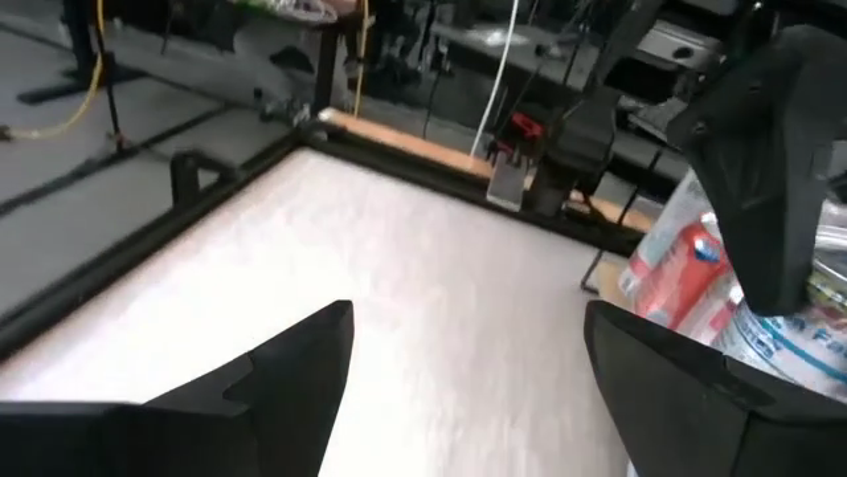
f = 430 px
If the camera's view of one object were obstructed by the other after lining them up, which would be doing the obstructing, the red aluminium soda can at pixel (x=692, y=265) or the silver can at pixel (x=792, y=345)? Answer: the silver can
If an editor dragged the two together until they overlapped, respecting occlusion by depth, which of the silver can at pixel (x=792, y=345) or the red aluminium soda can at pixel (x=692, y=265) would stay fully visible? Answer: the silver can
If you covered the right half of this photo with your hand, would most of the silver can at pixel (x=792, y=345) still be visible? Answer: no
